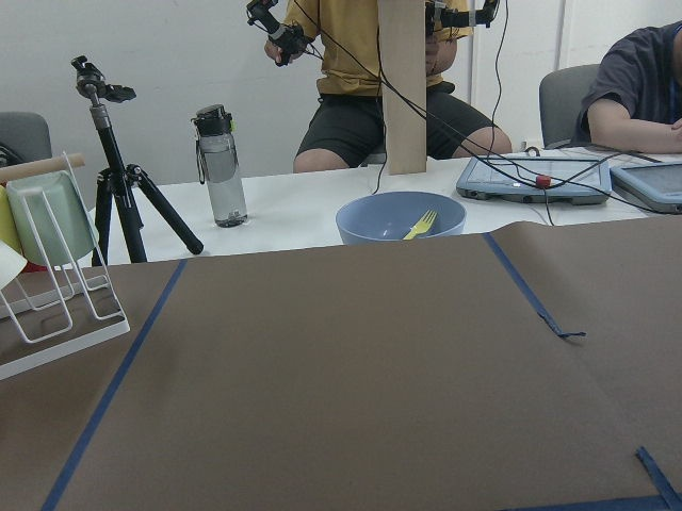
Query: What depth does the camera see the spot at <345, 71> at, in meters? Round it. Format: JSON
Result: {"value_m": 1.55}
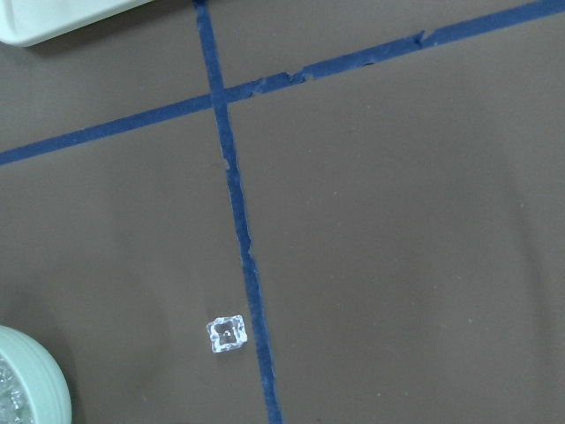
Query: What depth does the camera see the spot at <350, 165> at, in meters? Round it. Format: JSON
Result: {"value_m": 0.25}
